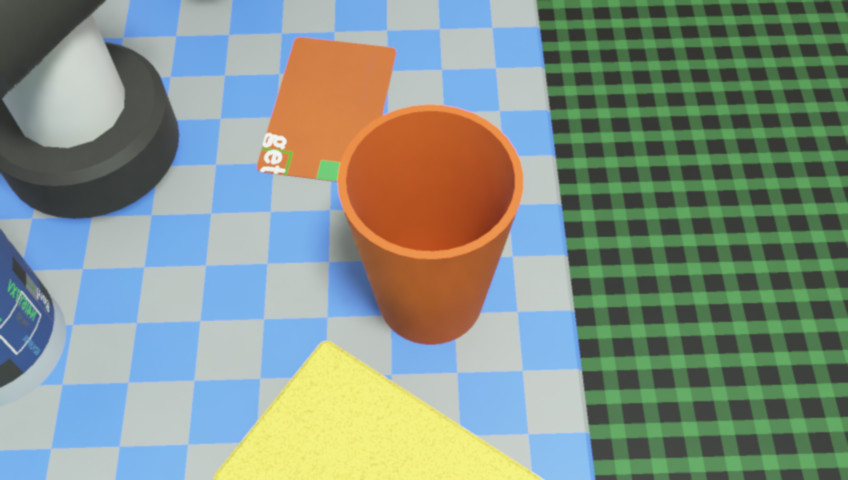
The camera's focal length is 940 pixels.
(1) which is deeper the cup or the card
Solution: The card
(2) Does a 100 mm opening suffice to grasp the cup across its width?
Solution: Yes
